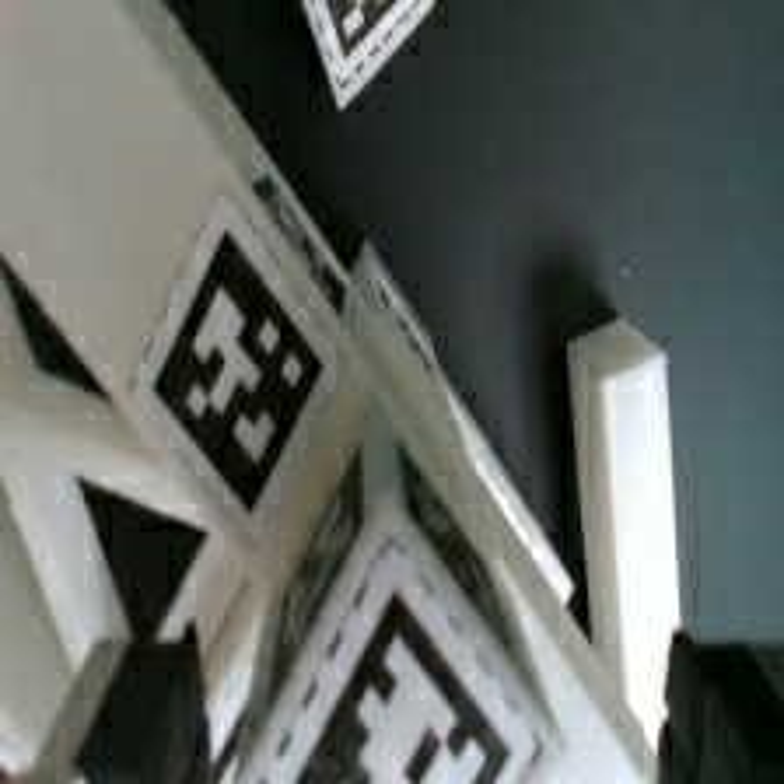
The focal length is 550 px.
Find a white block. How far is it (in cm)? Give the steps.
Location: (617, 376)
Endpoints: (587, 535), (674, 528)
Span in the image = √((674 − 587)² + (535 − 528)²) = 87 px
Actual span ≈ 2.9 cm
Depth = focal length × actual span ÷ span in the image = 550 × 2.9 ÷ 87 = 18.3 cm
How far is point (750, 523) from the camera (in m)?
0.22
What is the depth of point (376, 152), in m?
0.19
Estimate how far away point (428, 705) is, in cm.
6.7
